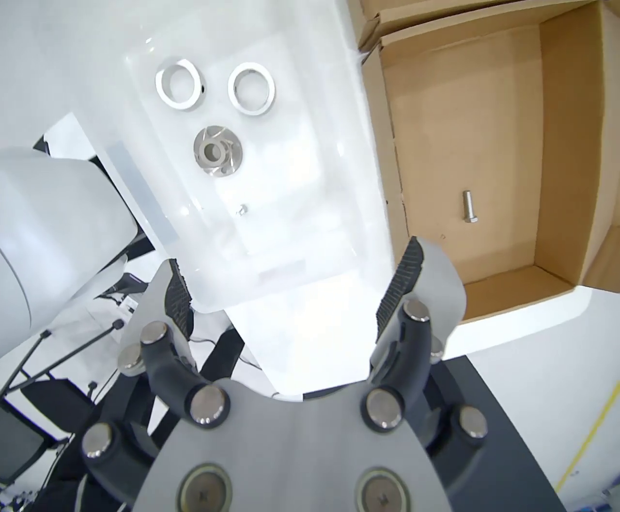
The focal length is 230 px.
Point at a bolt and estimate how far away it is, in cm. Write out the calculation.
Pixel: (469, 205)
Edge pixels: (469, 190), (470, 222)
Size in pixels = sqrt((470 - 469)^2 + (222 - 190)^2) = 32 px
Physical size ≈ 4.1 cm
Depth = focal length * physical size / size in pixels = 230 * 4.1 / 32 = 29.5 cm
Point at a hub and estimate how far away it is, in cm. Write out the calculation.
Pixel: (218, 151)
Edge pixels: (217, 125), (217, 177)
Size in pixels = 177 - 125 = 52 px
Physical size ≈ 5.6 cm
Depth = focal length * physical size / size in pixels = 230 * 5.6 / 52 = 24.8 cm
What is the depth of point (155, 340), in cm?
7.6
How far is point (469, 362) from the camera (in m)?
0.92
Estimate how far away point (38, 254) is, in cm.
24.6
